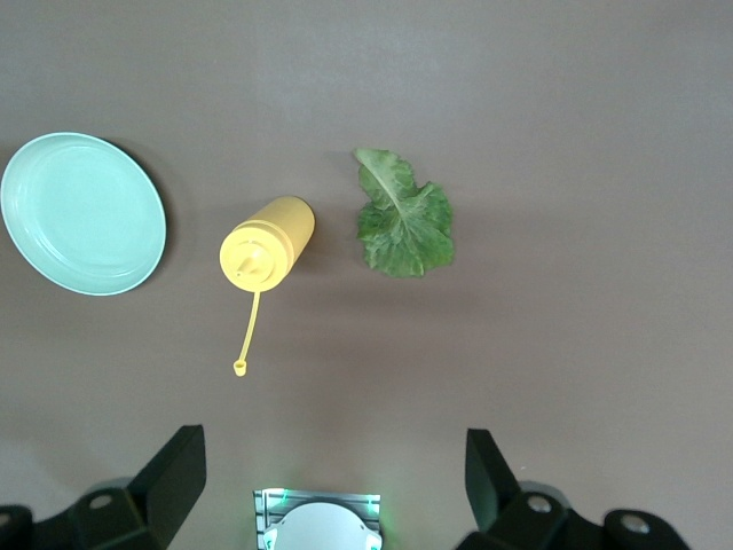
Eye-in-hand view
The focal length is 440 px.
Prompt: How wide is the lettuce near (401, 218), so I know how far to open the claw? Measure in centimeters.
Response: 11.2cm

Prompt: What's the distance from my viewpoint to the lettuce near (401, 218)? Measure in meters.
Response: 0.530m

